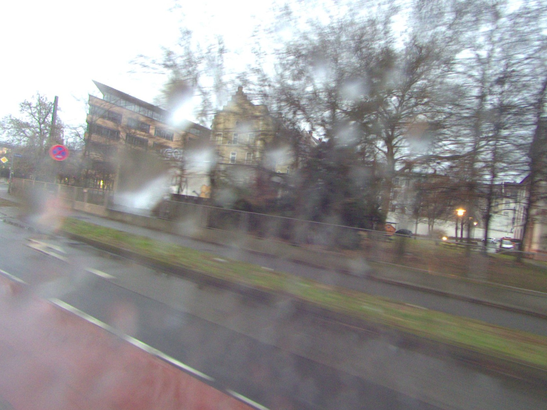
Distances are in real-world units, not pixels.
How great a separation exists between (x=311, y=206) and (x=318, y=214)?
2.20ft

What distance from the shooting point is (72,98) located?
44.4ft

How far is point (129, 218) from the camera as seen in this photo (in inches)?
642

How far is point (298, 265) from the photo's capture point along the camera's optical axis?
32.4 ft

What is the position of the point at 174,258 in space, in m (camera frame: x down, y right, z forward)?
(1.29, -2.50, 8.55)

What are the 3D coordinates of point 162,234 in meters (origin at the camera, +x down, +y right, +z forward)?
(1.16, -4.41, 13.61)

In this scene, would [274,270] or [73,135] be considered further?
[73,135]

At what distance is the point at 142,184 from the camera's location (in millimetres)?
36347

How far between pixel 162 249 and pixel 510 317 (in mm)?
8539

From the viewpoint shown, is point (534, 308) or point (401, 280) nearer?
point (534, 308)

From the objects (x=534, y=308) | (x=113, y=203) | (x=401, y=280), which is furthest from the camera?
(x=113, y=203)

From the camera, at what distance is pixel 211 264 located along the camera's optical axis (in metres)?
8.43

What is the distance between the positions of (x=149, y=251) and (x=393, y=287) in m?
6.34

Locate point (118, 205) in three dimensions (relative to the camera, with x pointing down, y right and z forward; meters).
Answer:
(0.05, -7.80, 17.24)

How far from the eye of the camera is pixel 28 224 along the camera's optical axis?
1302cm

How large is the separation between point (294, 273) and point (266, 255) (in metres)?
2.52

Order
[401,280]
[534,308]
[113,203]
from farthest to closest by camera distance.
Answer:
[113,203] → [401,280] → [534,308]

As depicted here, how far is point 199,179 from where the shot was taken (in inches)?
1279

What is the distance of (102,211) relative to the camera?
59.8 feet

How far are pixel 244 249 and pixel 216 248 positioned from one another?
3.28ft

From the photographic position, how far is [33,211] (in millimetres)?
13228

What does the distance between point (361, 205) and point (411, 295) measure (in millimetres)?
10318
